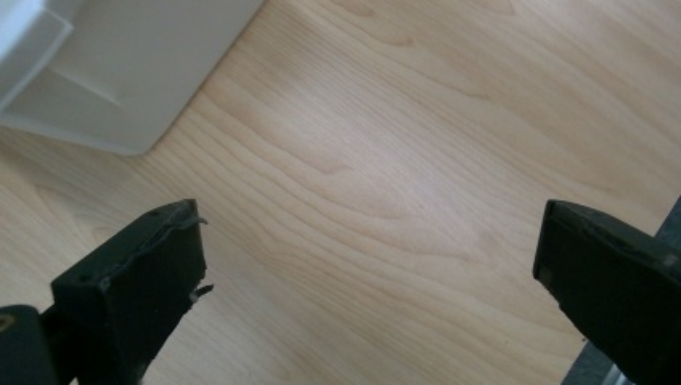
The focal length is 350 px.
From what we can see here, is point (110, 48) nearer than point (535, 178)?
Yes

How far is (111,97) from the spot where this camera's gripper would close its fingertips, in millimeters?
125

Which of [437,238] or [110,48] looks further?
[437,238]

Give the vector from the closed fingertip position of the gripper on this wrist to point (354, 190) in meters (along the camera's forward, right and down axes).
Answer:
(0.117, 0.000, -0.008)

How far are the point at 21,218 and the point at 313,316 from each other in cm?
19.2

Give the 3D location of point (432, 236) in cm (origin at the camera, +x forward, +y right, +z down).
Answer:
(23.1, 6.1, 2.9)

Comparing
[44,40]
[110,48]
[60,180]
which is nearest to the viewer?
[44,40]

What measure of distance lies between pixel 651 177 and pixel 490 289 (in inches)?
5.53

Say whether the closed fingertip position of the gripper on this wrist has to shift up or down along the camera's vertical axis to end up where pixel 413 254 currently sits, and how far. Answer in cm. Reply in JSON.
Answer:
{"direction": "down", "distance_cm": 3.4}

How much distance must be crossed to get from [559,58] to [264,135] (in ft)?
0.696

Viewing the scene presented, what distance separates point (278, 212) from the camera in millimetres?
226

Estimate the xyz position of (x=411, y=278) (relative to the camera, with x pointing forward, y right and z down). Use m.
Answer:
(0.228, 0.047, 0.056)

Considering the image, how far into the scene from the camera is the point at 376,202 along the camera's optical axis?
0.754 ft

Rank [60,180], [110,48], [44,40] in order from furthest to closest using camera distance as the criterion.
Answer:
[60,180] > [110,48] > [44,40]

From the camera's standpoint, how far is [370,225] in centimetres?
22.9

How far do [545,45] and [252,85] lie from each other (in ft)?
0.671

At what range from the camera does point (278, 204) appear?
0.226 meters

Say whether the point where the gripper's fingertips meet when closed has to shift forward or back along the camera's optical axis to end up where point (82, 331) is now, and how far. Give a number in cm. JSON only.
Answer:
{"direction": "back", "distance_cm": 5.4}

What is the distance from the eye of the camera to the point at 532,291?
23.3 centimetres

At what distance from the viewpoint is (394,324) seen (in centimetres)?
22.6

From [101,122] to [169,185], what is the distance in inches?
2.77

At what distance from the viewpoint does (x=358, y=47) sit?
235 mm

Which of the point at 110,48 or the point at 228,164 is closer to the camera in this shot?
the point at 110,48

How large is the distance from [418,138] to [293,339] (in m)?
0.154

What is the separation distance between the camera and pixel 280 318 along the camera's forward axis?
0.222m

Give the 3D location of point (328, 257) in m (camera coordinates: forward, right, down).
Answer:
(0.226, -0.007, 0.042)

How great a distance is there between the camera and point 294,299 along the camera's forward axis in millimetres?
223
